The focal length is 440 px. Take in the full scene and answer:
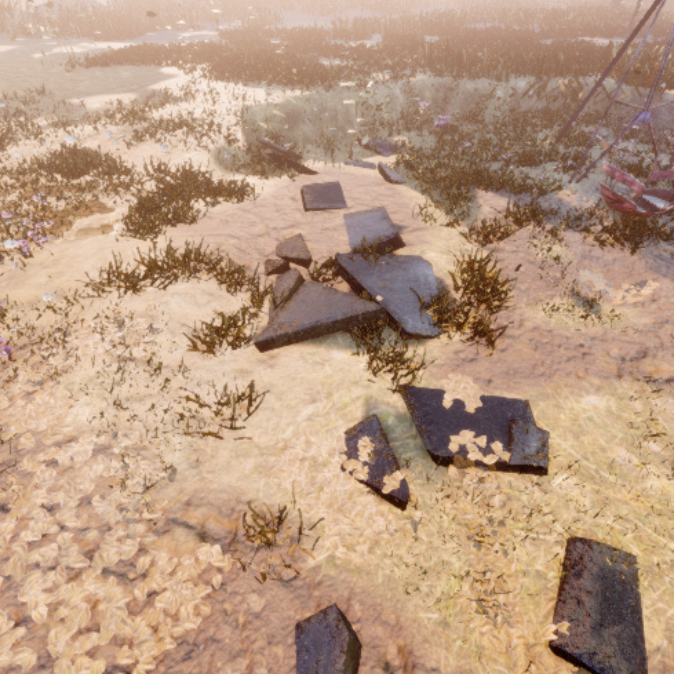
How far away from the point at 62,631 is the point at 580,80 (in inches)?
860

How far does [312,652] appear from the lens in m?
3.84

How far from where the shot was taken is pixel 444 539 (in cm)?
439

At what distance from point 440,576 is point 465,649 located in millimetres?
577

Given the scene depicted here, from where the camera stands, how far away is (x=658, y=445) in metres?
5.10

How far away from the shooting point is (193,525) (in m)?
4.76

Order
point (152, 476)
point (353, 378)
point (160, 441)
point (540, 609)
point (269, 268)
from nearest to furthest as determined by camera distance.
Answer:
point (540, 609)
point (152, 476)
point (160, 441)
point (353, 378)
point (269, 268)

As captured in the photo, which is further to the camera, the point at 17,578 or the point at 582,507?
the point at 582,507

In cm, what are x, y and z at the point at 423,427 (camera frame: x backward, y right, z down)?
(-543, 108, 110)

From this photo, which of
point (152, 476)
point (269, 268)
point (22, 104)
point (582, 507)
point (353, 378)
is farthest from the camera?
point (22, 104)

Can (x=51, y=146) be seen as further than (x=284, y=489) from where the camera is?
Yes

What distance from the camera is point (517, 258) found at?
850 centimetres

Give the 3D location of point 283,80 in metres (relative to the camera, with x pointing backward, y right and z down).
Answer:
(-15.92, -1.95, -9.54)

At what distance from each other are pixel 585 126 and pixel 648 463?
14.9m

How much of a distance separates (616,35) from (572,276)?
3181 centimetres

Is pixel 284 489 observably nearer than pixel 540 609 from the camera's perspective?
No

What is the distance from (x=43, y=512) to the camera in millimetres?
4616

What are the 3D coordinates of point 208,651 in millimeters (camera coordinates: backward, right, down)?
(-3966, -1044, 2599)

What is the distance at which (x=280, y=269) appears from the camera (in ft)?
27.0

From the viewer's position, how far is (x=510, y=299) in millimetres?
7572

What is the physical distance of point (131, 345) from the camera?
6.48 m

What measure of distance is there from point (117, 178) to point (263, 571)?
9.85 m

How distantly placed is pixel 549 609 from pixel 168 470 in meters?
4.01
